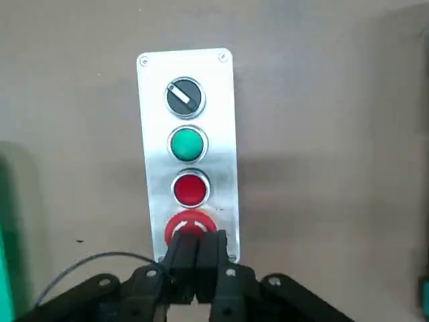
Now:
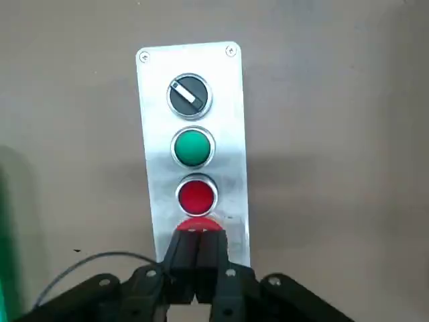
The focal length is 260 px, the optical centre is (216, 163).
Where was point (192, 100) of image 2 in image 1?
[186, 101]
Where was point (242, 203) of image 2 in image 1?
[233, 197]
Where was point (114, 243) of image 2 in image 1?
[113, 236]
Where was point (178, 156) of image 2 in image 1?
[174, 152]
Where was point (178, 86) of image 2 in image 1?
[174, 88]
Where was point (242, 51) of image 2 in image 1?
[234, 56]
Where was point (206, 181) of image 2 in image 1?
[200, 175]
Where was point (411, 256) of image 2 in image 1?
[393, 250]
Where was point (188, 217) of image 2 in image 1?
[183, 208]
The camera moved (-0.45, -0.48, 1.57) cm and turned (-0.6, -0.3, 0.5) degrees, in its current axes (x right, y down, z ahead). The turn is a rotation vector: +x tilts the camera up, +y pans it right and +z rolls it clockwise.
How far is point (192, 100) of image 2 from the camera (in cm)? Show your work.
In image 1: (186, 101)
Lens distortion: small
Without the rotation = (186, 101) rotated by (0.6, 0.3, -0.5) degrees = (187, 98)
Disparity in x = 187 - 192 = -5 px, too small to triangulate
Estimated depth ≈ 16.5 cm
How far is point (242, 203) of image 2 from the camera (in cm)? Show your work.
In image 1: (233, 197)
Lens distortion: small
Without the rotation = (233, 197) rotated by (0.6, 0.3, -0.5) degrees = (235, 194)
Disparity in y = 194 - 203 = -9 px, too small to triangulate
Estimated depth ≈ 18.6 cm
